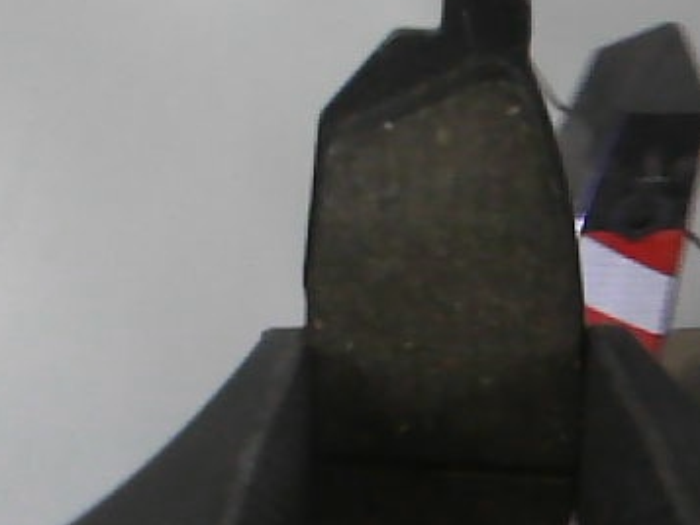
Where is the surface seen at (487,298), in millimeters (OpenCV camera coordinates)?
(17, 5, 119)

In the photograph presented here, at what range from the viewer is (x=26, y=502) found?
3.988 ft

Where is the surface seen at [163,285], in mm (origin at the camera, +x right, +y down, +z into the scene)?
(-261, 30, 1426)

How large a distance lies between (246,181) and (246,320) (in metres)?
0.270

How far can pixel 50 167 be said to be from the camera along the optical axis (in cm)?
156.1

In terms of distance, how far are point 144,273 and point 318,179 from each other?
1.350 meters

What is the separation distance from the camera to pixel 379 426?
123mm

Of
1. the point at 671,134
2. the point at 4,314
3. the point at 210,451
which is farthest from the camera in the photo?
the point at 4,314

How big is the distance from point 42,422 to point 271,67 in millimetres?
753

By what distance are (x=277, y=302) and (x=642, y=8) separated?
1056 millimetres

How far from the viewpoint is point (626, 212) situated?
2.748 feet

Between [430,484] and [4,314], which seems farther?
[4,314]

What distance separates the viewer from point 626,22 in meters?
1.915

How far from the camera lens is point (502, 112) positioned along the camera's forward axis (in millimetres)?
115

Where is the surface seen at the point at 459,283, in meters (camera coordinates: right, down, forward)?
(0.013, 0.003, 0.118)

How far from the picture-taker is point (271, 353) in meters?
0.120

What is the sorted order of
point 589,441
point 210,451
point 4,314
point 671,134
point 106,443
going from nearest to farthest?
point 210,451 → point 589,441 → point 671,134 → point 106,443 → point 4,314

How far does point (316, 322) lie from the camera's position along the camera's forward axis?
0.392ft

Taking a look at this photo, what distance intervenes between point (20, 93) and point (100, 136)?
17.6cm

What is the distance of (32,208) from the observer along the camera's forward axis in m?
1.505

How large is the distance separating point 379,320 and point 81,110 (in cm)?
161.5

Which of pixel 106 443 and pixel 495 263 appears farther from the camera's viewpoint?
pixel 106 443

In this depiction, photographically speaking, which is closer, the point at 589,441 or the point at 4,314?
the point at 589,441
